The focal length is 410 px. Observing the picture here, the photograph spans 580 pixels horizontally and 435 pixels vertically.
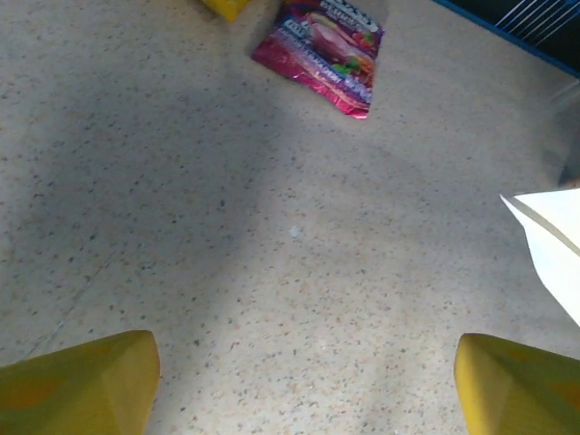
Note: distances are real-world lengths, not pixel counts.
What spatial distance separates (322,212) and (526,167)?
1.197 ft

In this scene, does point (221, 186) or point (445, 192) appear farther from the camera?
point (445, 192)

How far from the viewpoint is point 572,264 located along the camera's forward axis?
0.288m

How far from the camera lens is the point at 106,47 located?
12.59 inches

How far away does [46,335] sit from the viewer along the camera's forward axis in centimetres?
23.5

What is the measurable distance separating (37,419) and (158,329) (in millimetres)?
213

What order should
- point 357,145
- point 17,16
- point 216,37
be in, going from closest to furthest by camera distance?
point 17,16 < point 216,37 < point 357,145

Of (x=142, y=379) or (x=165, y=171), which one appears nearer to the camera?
(x=142, y=379)

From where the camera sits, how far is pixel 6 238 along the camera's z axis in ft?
0.798

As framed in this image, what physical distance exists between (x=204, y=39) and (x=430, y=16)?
383mm

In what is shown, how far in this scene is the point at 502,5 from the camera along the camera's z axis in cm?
66.1

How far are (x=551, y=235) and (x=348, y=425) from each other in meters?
0.205

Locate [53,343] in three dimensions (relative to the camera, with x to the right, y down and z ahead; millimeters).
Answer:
(-136, 72, 236)

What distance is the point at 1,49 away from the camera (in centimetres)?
28.2

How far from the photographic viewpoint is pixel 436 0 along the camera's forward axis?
63.5cm

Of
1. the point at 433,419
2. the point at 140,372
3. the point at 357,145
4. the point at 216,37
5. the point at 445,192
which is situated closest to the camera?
the point at 140,372

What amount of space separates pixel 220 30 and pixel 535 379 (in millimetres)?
391

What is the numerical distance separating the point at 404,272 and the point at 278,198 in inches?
5.47

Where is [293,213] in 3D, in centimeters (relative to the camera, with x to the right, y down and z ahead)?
(0.3, -0.4, 34.4)

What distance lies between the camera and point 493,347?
0.263 feet

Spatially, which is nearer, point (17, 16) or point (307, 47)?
point (17, 16)

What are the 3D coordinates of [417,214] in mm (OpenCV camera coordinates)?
(132, -3, 415)

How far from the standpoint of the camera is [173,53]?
1.139ft
